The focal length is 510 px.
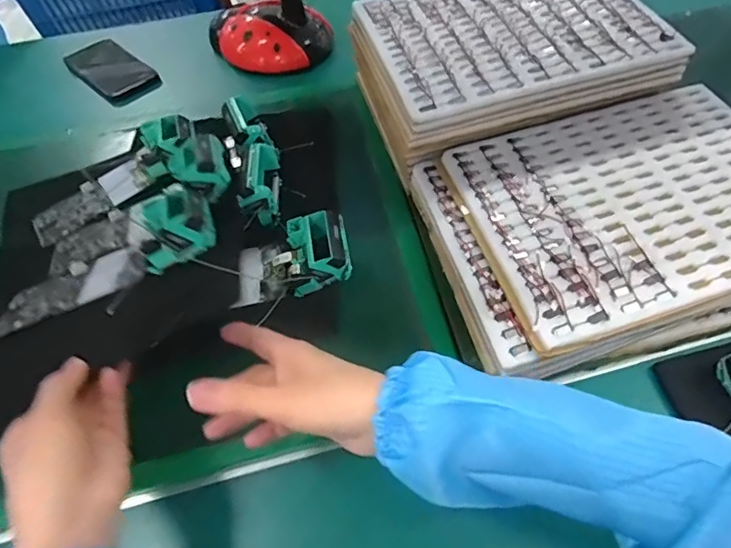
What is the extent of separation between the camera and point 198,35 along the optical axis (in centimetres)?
82.2

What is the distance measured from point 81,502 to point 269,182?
1.151 ft

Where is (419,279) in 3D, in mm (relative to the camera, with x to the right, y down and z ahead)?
(56, 5, 516)

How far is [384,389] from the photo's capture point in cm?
32.1

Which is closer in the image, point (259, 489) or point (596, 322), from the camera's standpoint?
point (596, 322)

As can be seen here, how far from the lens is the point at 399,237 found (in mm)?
548

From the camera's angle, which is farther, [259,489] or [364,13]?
[364,13]

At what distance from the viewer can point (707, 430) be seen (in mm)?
278

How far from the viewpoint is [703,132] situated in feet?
1.59

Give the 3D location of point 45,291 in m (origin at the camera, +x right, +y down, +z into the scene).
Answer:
(-0.282, 0.013, 0.483)

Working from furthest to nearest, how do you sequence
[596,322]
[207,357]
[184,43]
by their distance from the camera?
1. [184,43]
2. [207,357]
3. [596,322]

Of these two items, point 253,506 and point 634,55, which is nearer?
point 253,506

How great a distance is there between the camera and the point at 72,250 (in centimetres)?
52.1

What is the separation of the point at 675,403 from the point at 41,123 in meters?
0.81

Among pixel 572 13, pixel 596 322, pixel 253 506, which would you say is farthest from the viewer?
pixel 572 13

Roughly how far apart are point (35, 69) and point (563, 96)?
0.75 metres

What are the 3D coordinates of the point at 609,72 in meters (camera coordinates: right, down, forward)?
(0.252, -0.208, 0.489)

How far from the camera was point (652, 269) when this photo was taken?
1.329 feet

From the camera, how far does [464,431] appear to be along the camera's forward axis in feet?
0.95

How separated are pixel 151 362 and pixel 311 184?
25.5 centimetres

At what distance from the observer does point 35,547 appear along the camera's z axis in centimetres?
30.3

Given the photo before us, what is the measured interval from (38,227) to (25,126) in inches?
8.91

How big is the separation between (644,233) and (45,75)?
827 mm
